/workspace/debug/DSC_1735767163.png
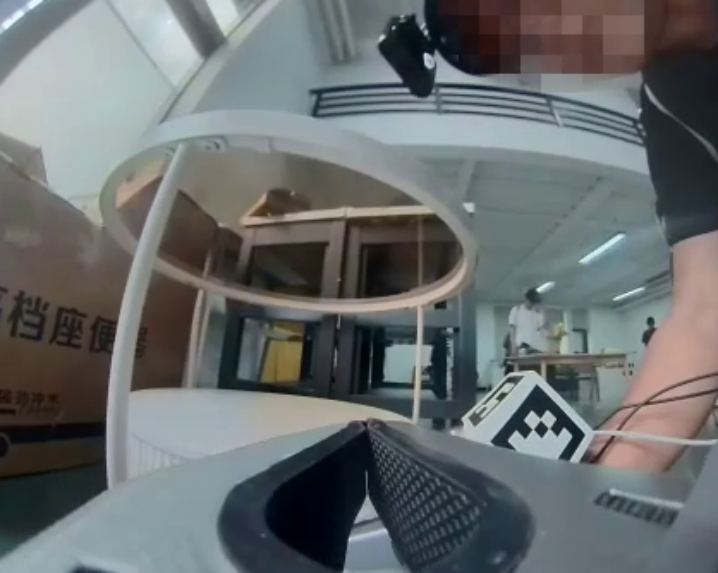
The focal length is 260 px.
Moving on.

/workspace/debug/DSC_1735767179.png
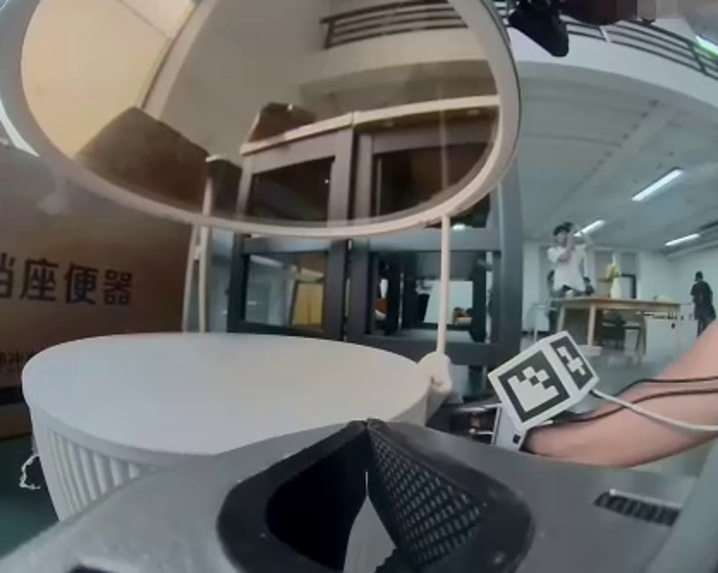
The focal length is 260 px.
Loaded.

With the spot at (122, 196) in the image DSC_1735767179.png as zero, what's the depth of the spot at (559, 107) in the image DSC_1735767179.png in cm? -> Roughly 180.4 centimeters.
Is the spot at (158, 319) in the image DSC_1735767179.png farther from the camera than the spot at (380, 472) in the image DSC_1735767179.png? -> yes
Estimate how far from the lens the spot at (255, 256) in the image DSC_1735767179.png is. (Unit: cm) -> About 77.8 centimeters from the camera.
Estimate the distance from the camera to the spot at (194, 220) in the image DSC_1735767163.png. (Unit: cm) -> The spot at (194, 220) in the image DSC_1735767163.png sits about 69.4 centimeters away.
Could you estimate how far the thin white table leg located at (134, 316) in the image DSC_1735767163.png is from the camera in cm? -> Depth: 12.9 centimeters.
